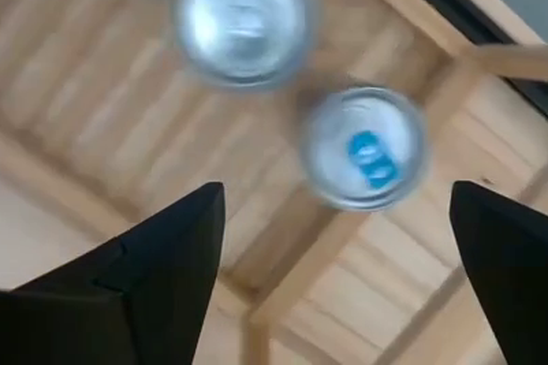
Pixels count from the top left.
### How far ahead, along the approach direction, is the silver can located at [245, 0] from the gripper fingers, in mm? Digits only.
87

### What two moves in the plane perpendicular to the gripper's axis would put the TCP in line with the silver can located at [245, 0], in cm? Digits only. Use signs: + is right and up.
(-3.3, 3.9)

